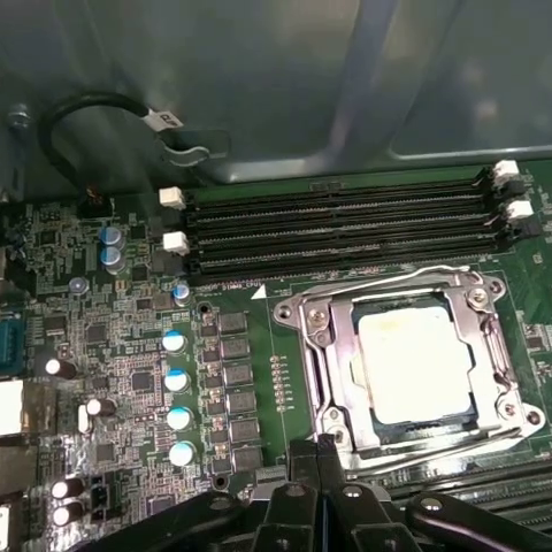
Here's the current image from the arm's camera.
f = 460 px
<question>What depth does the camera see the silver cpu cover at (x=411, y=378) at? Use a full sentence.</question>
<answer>The depth of the silver cpu cover at (x=411, y=378) is 0.177 m.</answer>
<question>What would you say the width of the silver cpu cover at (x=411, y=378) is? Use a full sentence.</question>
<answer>A gripper closing on the silver cpu cover at (x=411, y=378) needs an opening of about 0.084 m.</answer>
